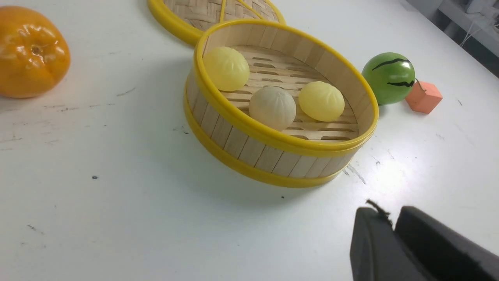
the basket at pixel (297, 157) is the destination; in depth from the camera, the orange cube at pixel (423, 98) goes closer
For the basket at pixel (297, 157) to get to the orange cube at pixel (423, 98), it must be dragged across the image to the right.
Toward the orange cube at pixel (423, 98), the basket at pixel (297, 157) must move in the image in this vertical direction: up.
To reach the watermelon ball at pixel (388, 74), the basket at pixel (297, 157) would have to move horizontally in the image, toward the right.
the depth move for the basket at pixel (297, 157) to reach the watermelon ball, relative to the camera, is farther
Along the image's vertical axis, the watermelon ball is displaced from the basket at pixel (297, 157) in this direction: up.
